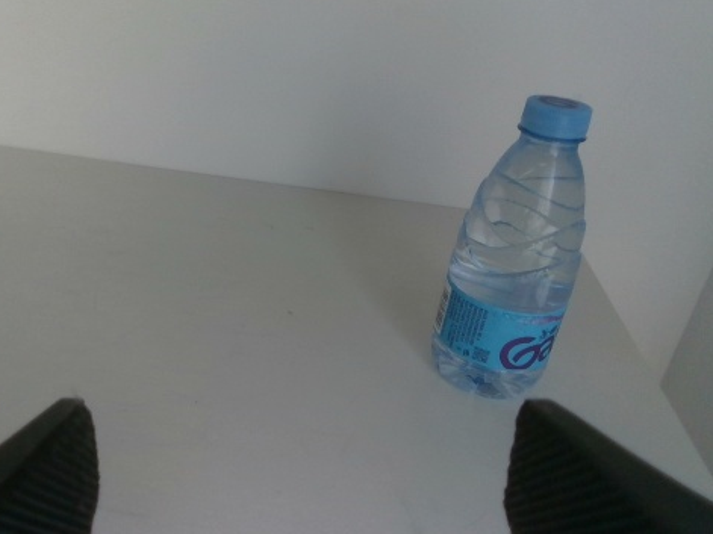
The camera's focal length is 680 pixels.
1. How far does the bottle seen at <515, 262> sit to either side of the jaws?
4.6 in right
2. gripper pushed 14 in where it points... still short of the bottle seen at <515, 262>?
no
